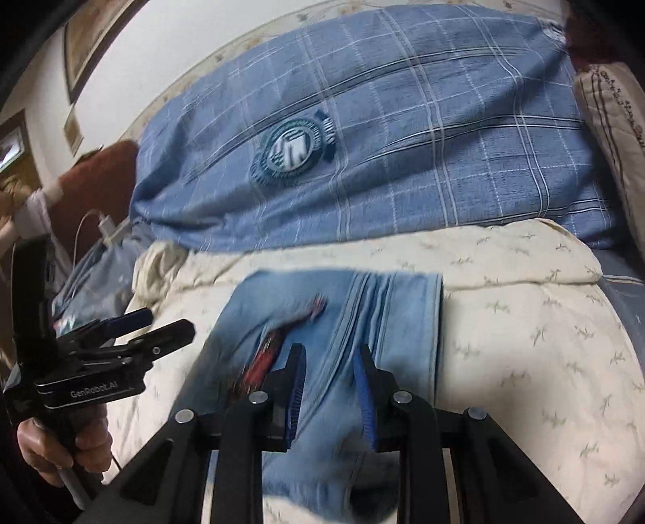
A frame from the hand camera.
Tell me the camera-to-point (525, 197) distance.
about 0.249 m

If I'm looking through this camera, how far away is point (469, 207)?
about 0.286 m

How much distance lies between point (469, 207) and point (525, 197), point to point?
about 0.094 m

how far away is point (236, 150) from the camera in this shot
about 0.414 m

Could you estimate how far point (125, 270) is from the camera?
about 0.460 m

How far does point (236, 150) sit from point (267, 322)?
about 0.386 m

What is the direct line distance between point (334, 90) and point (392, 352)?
about 0.395 m

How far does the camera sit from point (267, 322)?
about 0.204 m

